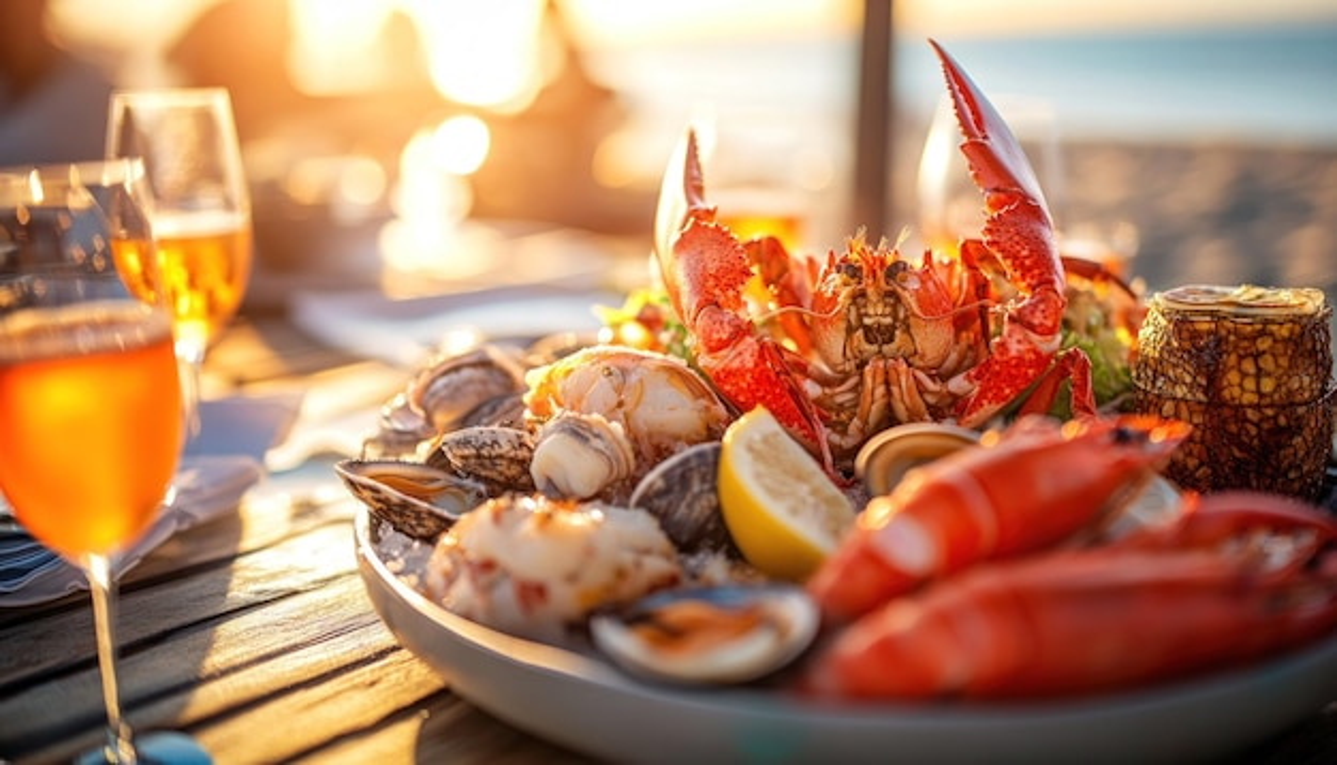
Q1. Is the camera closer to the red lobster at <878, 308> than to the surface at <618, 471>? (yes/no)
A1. no

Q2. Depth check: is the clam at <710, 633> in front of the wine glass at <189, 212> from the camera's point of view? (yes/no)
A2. yes

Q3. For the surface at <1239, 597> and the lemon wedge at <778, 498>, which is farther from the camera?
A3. the lemon wedge at <778, 498>

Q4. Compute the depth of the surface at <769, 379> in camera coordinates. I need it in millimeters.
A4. 836 mm

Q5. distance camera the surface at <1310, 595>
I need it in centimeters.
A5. 61.0 cm

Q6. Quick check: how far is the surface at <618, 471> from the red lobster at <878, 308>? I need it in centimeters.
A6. 20.2 cm

